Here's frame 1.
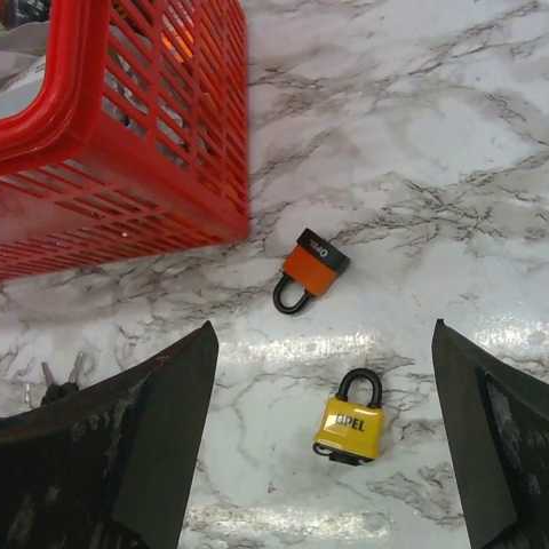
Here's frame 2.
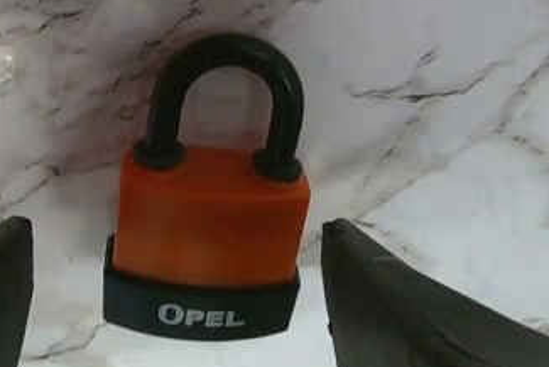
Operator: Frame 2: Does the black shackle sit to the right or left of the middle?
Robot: left
